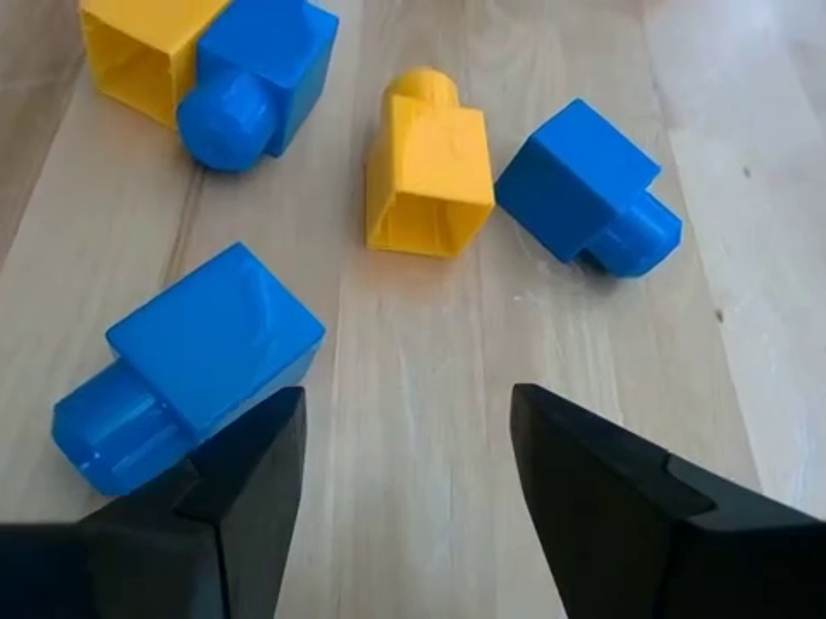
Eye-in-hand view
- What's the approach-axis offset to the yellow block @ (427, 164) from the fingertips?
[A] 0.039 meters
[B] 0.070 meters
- [B] 0.070 meters
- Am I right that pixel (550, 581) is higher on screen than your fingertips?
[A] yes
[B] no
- [B] no
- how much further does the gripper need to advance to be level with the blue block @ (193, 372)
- 0.012 meters
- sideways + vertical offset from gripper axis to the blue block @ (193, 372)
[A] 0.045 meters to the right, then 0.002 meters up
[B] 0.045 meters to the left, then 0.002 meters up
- [B] 0.045 meters to the left, then 0.002 meters up
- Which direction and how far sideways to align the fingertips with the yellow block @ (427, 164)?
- 0.010 meters to the right
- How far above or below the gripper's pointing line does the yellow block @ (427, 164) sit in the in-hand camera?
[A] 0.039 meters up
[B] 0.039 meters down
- [A] 0.039 meters up
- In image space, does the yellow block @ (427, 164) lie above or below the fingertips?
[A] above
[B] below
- [A] above
